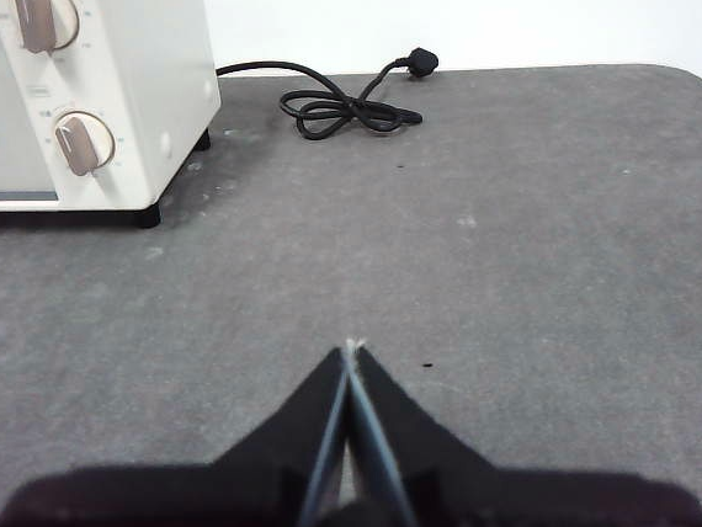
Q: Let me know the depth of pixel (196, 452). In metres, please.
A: Pixel (196, 452) appears at a camera distance of 0.254 m.
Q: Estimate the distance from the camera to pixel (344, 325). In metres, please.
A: Pixel (344, 325) sits 0.323 m from the camera.
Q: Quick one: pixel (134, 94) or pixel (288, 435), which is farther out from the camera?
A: Of pixel (288, 435) and pixel (134, 94), the more remote from the camera is pixel (134, 94).
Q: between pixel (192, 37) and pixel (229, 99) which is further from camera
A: Of the pair pixel (192, 37) and pixel (229, 99), the one farther out is pixel (229, 99).
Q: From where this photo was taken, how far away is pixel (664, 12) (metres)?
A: The picture puts pixel (664, 12) at a depth of 0.680 m.
